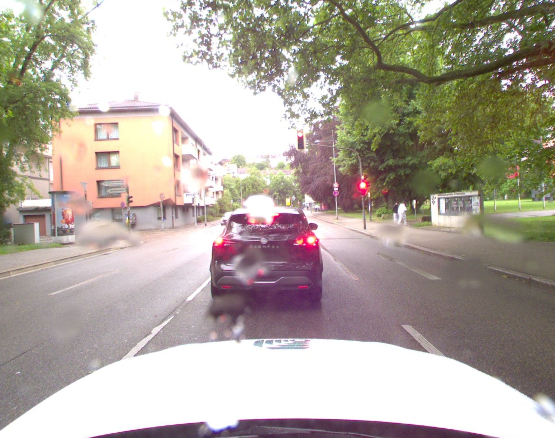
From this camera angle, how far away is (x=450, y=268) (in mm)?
8829

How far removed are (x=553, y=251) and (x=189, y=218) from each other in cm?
3934

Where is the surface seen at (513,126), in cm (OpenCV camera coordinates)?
(1278, -499, 1874)

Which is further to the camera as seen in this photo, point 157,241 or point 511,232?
point 157,241

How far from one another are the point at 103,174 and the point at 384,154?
27.2m

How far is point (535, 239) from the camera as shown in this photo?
11.1 m

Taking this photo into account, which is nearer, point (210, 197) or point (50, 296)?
point (50, 296)

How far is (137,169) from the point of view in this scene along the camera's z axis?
3366 cm

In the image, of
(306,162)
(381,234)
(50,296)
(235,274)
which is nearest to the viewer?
(235,274)

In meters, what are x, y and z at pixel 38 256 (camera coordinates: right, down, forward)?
(-9.29, 1.43, 13.51)

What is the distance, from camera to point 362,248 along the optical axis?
13.3m

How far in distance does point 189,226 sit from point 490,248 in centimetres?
3187

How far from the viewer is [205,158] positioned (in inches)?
2163

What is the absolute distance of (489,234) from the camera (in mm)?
13397

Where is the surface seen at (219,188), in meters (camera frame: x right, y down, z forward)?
(-11.09, -5.76, 65.78)

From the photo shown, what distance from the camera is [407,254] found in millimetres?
11282

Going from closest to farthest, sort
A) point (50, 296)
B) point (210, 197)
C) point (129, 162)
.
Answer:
point (50, 296)
point (129, 162)
point (210, 197)

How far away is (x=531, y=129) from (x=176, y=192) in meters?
30.8

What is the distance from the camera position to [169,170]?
111ft

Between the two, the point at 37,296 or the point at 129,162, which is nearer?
the point at 37,296

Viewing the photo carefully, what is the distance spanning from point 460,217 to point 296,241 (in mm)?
15010

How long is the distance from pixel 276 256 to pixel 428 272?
4.65 metres

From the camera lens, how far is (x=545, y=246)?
10031 mm
